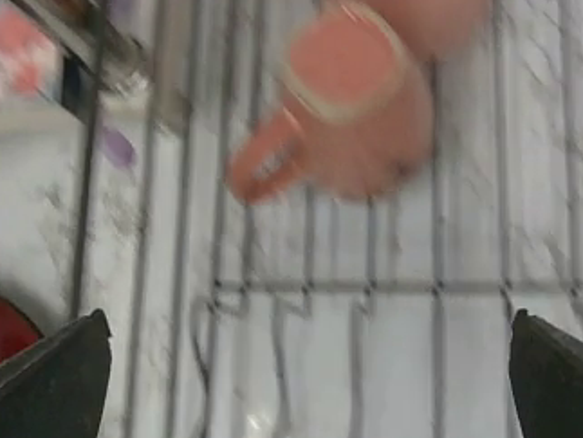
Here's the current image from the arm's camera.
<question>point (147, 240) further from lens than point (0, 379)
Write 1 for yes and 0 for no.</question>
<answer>1</answer>
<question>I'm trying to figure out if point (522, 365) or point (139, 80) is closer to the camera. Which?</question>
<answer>Looking at point (522, 365) and point (139, 80), what sits nearer the lens is point (522, 365).</answer>
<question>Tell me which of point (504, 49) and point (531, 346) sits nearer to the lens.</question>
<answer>Between point (531, 346) and point (504, 49), the nearer to the camera turns out to be point (531, 346).</answer>
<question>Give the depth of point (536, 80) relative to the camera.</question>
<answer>The picture puts point (536, 80) at a depth of 35.1 centimeters.</answer>
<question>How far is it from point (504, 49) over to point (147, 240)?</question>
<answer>The real-world distance between point (504, 49) and point (147, 240) is approximately 21.1 centimeters.</answer>
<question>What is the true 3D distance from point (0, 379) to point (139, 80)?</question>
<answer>A string stretched from point (0, 379) to point (139, 80) would measure 23.5 centimeters.</answer>
